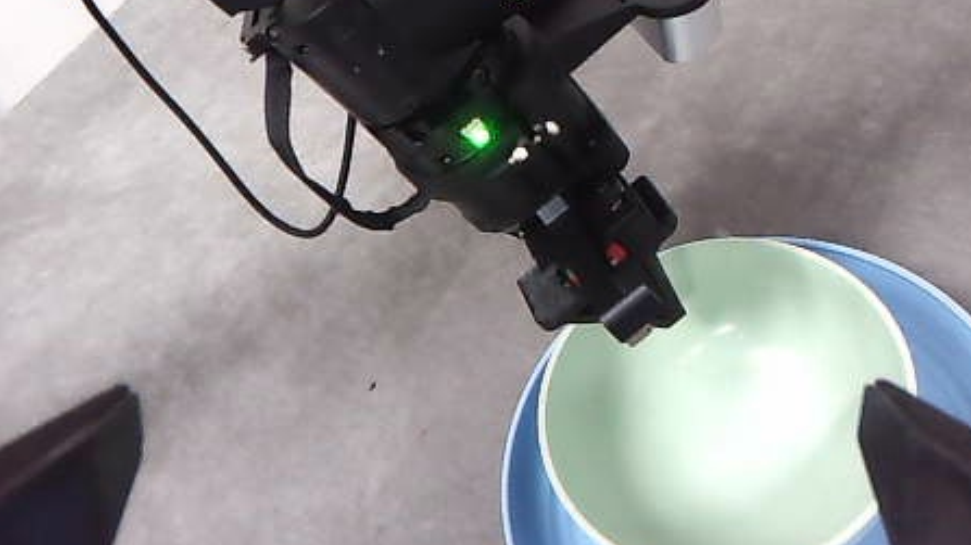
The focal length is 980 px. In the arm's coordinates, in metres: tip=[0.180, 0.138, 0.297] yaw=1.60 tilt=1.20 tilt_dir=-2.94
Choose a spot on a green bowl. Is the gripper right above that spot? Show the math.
Green bowl: pixel (696, 444)
Spot straight below the gripper: below the picture
Error right in the picture ≈ -0.028 m
Error up in the picture ≈ 0.143 m
Picture right, in the arm's axes = (cos(yaw), sin(yaw)) = (cos(1.60), sin(1.60)) = (-0.029, 1.000)
Picture up, in the arm's axes = (-sin(yaw), cos(yaw)) = (-1.000, -0.029)
Move = error right × picture right + error up × picture up = -0.028 × (-0.029, 1.000) + 0.143 × (-1.000, -0.029) = (-0.142, -0.032) m
Target = tip + move = (0.180, 0.138) + (-0.142, -0.032) = (0.038, 0.106) m
Length of the move = √((-0.142)² + (-0.032)²) = 0.146 m
Lined up (within 0.02 m)? 0.146 ≥ 0.02, so no
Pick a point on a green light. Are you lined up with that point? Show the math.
Green light: pixel (474, 133)
Spot straight below the gripper: below the picture
Error right in the picture ≈ -0.045 m
Error up in the picture ≈ 0.155 m
Picture right, in the arm's axes = (cos(yaw), sin(yaw)) = (cos(1.60), sin(1.60)) = (-0.029, 1.000)
Picture up, in the arm's axes = (-sin(yaw), cos(yaw)) = (-1.000, -0.029)
Move = error right × picture right + error up × picture up = -0.045 × (-0.029, 1.000) + 0.155 × (-1.000, -0.029) = (-0.154, -0.049) m
Target = tip + move = (0.180, 0.138) + (-0.154, -0.049) = (0.026, 0.089) m
Length of the move = √((-0.154)² + (-0.049)²) = 0.162 m
Lined up (within 0.02 m)? 0.162 ≥ 0.02, so no
